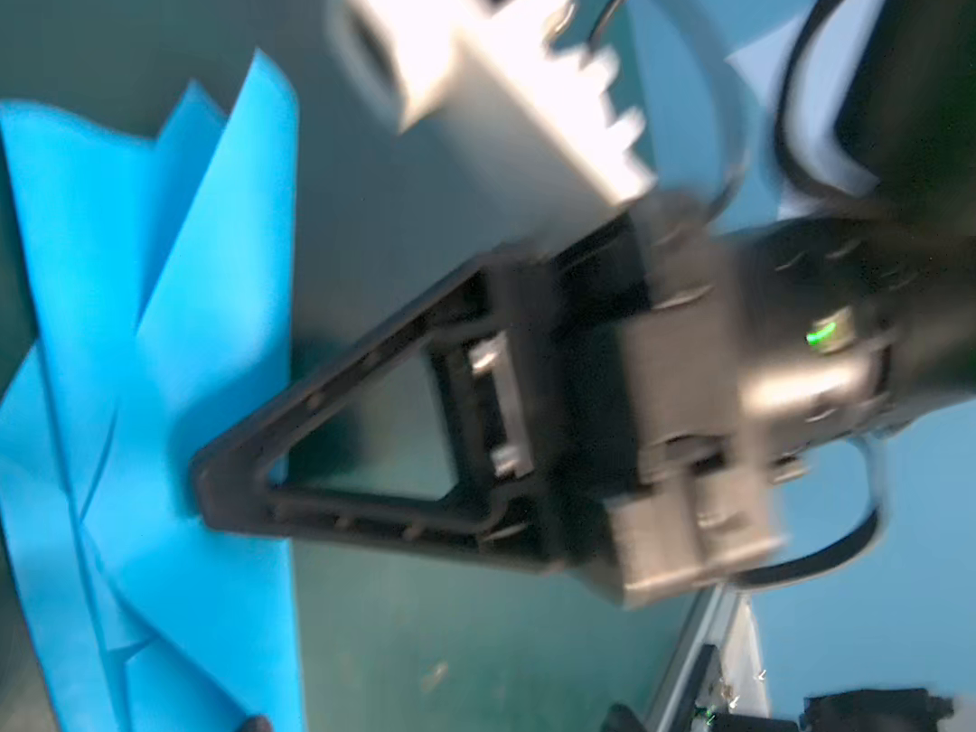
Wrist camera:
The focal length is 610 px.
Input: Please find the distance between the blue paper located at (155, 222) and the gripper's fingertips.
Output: 0.109 m
